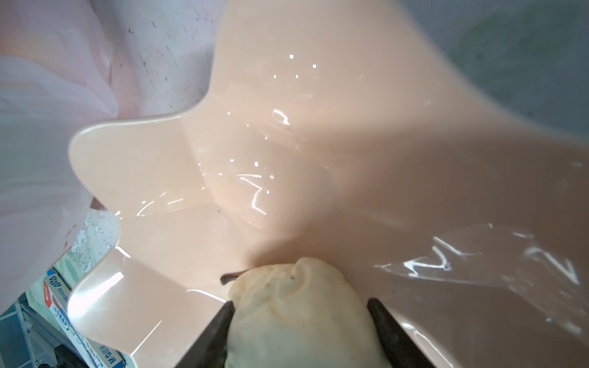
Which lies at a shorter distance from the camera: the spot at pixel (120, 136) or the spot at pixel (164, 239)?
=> spot at pixel (120, 136)
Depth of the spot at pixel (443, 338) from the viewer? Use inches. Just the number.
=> 3.7
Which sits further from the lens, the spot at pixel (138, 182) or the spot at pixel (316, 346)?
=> spot at pixel (138, 182)
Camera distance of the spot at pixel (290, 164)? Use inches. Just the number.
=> 3.5
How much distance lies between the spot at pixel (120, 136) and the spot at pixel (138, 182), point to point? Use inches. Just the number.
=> 0.9
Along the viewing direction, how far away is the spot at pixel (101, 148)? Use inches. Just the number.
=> 3.2
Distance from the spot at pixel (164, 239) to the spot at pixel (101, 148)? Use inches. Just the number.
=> 2.1
